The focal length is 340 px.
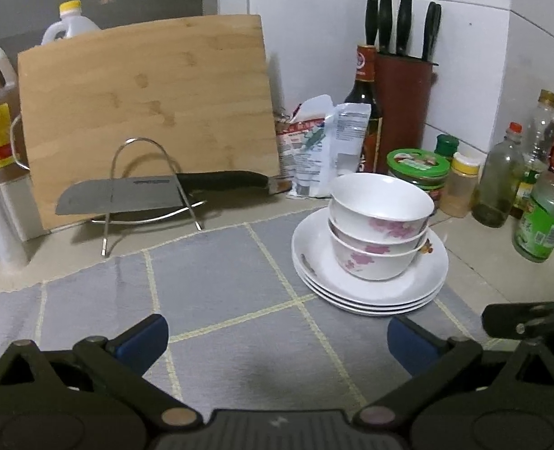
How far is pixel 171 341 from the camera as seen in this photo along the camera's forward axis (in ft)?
1.01

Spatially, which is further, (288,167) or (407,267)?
(288,167)

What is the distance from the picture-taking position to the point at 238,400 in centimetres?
25.7

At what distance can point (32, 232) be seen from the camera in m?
0.45

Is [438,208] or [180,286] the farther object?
[438,208]

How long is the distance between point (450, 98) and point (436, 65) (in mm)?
66

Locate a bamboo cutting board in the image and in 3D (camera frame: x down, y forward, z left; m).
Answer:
(147, 115), at (-0.143, 0.401, 0.169)

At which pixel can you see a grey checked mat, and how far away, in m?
[210,287], 0.372 m

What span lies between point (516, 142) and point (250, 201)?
431 mm

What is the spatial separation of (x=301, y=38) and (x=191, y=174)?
299 millimetres

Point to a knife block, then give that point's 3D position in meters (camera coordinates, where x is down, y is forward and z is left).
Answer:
(402, 102), at (-0.205, 0.506, -0.207)

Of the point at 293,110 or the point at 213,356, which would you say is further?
the point at 293,110

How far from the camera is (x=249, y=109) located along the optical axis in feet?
1.50

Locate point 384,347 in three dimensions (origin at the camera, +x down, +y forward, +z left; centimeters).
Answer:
(11.9, 30.1, -10.5)

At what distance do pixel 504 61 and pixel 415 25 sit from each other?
19.1 cm

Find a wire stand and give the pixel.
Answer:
(172,166)

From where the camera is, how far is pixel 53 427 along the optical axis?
0.04m

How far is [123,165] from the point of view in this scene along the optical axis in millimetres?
401

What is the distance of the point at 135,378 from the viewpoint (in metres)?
0.07

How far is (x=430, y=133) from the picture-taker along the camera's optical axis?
1.873 ft

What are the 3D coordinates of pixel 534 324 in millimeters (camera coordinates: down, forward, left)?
(38, 99, -101)
